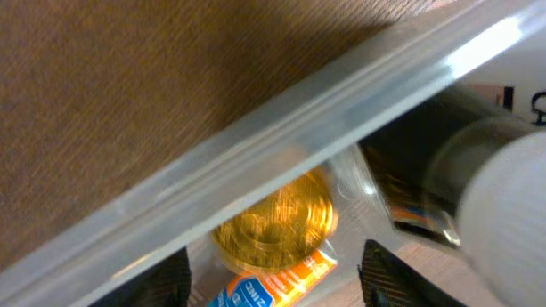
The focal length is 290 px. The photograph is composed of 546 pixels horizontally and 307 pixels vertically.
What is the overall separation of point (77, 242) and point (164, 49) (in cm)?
11.1

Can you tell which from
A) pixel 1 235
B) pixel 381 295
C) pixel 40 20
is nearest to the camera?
pixel 381 295

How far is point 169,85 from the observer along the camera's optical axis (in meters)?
0.13

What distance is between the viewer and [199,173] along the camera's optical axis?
143 mm

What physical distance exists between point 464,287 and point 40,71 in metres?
0.26

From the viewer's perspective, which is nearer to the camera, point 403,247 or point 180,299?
point 180,299

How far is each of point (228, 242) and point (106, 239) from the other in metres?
0.07

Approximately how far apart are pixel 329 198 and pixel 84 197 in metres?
0.12

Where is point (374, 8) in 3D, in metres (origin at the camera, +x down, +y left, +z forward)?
(-0.065, -0.046, 0.129)

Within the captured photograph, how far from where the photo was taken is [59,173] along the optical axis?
140 mm

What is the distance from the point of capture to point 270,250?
14.7 cm

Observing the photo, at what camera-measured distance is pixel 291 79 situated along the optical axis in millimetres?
136

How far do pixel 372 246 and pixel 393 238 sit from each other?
0.09 m

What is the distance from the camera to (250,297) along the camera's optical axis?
14.5cm

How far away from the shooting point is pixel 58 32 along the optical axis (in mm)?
123

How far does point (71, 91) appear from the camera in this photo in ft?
0.43

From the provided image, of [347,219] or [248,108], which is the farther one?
[347,219]

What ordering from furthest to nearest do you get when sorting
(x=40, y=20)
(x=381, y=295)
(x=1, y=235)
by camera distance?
(x=1, y=235) → (x=40, y=20) → (x=381, y=295)

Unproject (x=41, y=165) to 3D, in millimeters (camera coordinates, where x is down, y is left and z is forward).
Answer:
(5, 110, 138)

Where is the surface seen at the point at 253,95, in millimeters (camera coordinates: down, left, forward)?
(-27, 9, 136)

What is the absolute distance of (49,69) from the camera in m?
0.13

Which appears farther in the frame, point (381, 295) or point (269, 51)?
point (269, 51)
